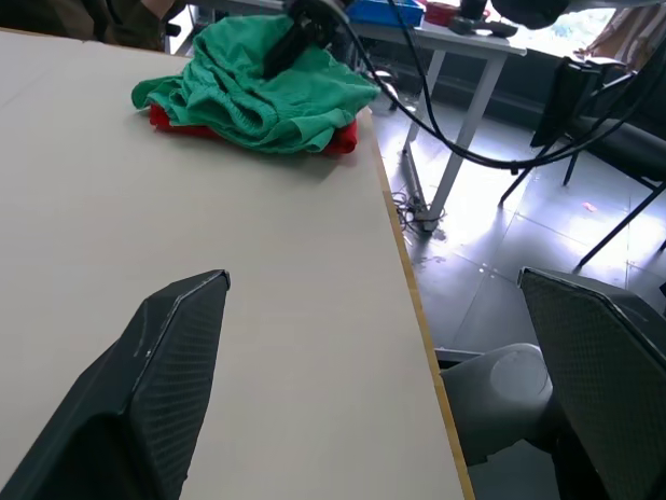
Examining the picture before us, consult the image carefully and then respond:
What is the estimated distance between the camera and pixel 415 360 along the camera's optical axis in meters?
0.272

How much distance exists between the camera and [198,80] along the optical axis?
441 mm

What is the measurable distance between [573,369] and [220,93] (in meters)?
0.419

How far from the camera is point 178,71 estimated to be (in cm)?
58.4

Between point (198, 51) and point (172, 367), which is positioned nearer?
point (172, 367)

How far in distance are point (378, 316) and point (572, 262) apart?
144.6 cm

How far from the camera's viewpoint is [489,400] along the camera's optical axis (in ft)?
1.324

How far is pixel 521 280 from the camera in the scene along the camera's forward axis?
0.343ft

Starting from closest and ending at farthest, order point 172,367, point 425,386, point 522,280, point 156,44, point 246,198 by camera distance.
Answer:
point 172,367 < point 522,280 < point 425,386 < point 246,198 < point 156,44

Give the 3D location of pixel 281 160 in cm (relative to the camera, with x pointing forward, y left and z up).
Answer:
(43.4, 5.3, 9.2)

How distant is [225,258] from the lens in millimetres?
312

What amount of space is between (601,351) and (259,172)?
1.209ft

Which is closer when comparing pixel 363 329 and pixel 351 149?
pixel 363 329

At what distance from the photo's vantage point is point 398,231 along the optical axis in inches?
14.92

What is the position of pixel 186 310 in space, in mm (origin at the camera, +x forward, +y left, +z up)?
(75, 26, -11)

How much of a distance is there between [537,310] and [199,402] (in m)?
0.075

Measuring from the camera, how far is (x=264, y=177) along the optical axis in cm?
40.5

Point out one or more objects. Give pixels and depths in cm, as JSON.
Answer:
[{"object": "shorts", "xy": [265, 93], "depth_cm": 45.1}]
